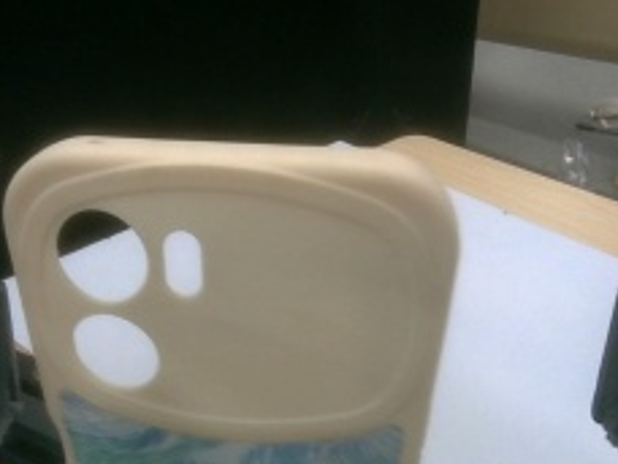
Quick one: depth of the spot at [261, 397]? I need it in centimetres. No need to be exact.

10

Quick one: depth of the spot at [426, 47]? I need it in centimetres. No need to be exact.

141

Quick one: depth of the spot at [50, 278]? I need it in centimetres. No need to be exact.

9

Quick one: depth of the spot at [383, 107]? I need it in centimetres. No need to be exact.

153

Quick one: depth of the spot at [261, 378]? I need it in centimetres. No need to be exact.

9

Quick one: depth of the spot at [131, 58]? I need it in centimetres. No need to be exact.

100

